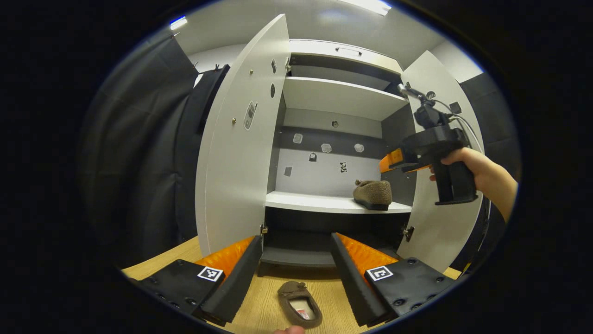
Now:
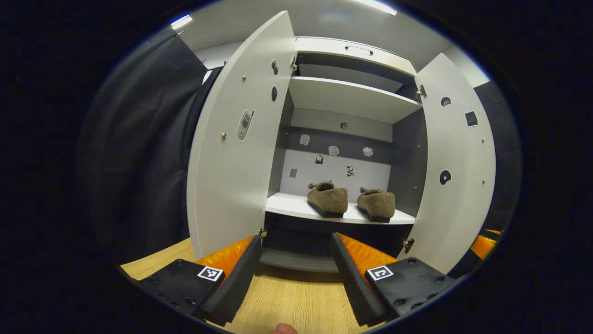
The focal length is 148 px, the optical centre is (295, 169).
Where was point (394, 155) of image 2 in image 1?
[385, 150]
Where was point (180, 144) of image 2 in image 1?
[176, 145]
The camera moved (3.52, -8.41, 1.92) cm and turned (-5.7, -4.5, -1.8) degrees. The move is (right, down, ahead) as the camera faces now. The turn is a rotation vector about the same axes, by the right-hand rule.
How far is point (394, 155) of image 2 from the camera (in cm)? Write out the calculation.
In image 1: (385, 150)
Lens distortion: too large to triangulate
Estimated depth: about 57.8 cm
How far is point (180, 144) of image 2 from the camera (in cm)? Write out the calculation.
In image 1: (176, 145)
Lens distortion: too large to triangulate
Estimated depth: about 74.3 cm
